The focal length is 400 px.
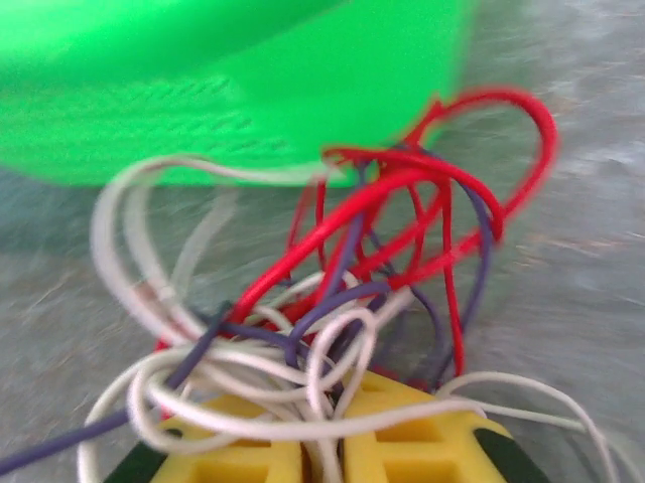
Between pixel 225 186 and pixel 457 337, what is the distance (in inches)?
4.21

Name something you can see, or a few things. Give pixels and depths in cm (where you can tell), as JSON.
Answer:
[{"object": "cables", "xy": [373, 261]}, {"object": "green basket", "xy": [233, 91], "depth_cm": 8.0}]

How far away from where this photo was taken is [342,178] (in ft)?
0.420

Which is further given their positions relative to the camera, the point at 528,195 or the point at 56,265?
the point at 56,265

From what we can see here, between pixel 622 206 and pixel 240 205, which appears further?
pixel 240 205

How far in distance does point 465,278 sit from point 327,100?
66 mm

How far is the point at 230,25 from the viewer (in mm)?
44

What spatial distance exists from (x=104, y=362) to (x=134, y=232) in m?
0.054

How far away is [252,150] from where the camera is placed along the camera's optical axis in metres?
0.106

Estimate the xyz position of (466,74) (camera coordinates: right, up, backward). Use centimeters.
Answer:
(5.2, 6.0, -14.5)

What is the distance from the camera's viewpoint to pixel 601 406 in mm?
92

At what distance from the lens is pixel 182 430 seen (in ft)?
0.204

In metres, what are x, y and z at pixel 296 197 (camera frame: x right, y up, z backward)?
(-0.011, 0.015, -0.148)

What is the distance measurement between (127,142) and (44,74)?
6.3 centimetres

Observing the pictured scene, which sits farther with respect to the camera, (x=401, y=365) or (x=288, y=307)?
(x=401, y=365)

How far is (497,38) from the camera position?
0.147 m

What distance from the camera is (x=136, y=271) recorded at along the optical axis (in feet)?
0.522

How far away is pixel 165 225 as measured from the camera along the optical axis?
0.543ft
